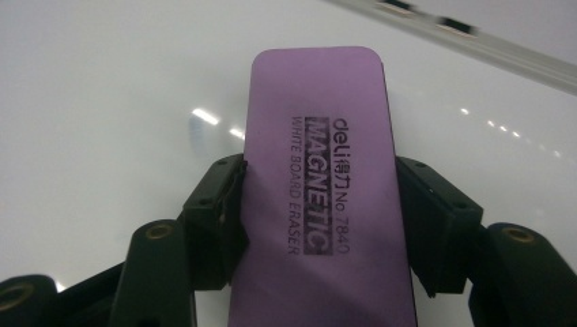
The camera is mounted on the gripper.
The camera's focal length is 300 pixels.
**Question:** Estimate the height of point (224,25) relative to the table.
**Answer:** ~0.0 cm.

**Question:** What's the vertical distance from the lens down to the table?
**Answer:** ~11.9 cm.

